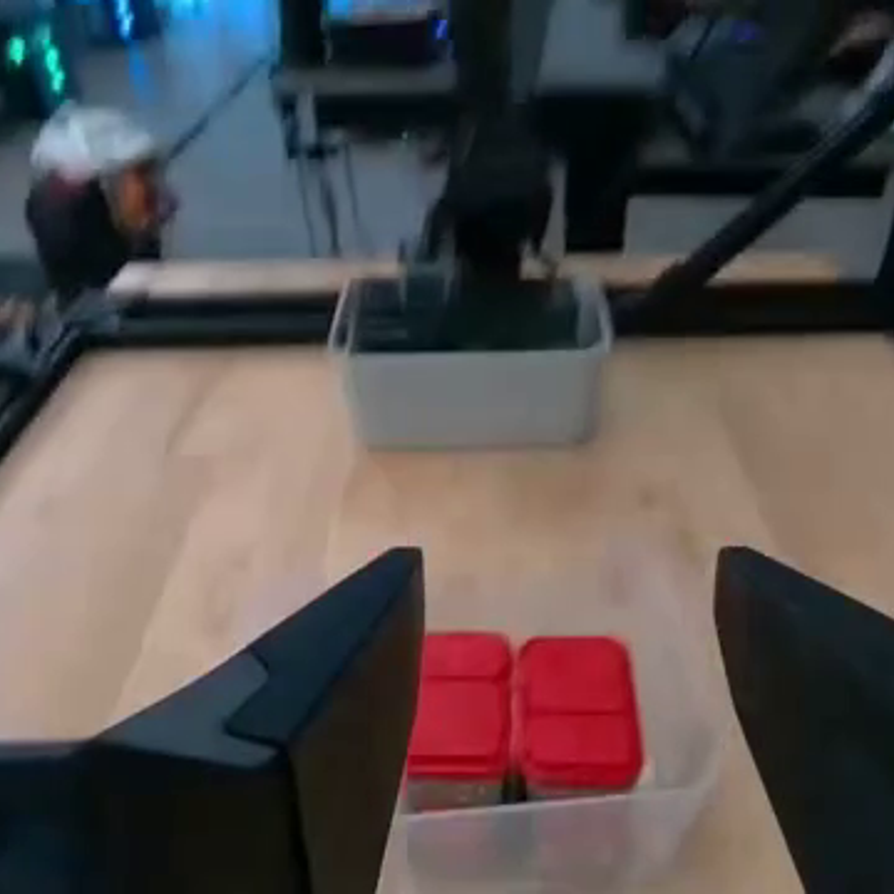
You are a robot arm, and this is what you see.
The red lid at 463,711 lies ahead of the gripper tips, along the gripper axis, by 6.4 inches.
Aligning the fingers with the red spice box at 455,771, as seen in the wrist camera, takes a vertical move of 6.1 inches down.
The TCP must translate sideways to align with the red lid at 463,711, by 0.9 inches left.
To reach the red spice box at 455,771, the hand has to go left.
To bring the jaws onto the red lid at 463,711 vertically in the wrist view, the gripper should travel 5.7 inches down.
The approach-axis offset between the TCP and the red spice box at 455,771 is 5.6 inches.
